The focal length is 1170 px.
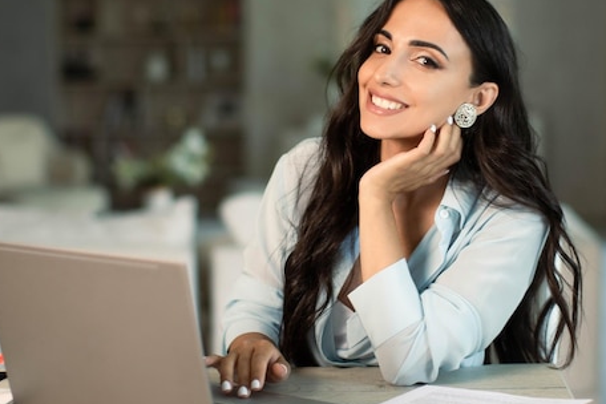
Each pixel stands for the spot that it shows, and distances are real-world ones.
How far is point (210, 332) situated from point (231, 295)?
2.05m

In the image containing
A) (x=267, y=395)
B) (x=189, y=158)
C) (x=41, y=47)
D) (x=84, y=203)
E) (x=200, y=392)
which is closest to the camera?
(x=200, y=392)

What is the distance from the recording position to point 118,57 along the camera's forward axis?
10.3 meters

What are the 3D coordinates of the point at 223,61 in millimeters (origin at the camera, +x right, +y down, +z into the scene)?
(-693, -1228, 10226)

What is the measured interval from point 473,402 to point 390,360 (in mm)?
198

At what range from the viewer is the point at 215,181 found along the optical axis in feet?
33.8

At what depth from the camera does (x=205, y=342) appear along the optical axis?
4076 mm

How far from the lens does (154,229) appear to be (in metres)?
3.47

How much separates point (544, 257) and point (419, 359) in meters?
0.36

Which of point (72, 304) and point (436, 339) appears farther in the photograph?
point (436, 339)

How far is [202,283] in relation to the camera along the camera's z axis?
445 cm

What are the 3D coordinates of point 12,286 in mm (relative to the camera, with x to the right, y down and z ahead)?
(-313, 91, 1258)

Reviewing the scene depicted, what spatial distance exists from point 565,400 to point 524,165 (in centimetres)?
56

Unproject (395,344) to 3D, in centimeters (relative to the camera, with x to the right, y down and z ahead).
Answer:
(12, 18, 151)

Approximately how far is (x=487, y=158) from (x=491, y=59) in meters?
0.15

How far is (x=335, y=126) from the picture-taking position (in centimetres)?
191

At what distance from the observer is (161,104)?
1035 centimetres

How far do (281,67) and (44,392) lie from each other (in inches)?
346

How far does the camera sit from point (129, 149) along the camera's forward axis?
1027 centimetres

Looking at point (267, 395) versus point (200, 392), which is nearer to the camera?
point (200, 392)

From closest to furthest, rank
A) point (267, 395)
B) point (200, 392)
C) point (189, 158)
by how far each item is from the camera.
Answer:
point (200, 392), point (267, 395), point (189, 158)

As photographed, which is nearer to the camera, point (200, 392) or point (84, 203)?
point (200, 392)

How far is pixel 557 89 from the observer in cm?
975
